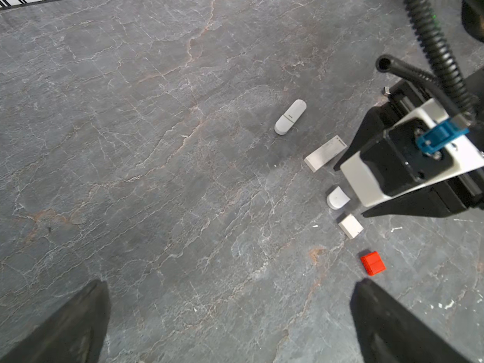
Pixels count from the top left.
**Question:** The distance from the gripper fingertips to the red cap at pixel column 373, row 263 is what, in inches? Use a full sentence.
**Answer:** The red cap at pixel column 373, row 263 lies roughly 8.5 inches from the fingertips.

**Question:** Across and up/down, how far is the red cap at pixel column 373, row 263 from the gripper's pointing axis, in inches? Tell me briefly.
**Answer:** Shift 5.5 inches to the right and 4.8 inches down.

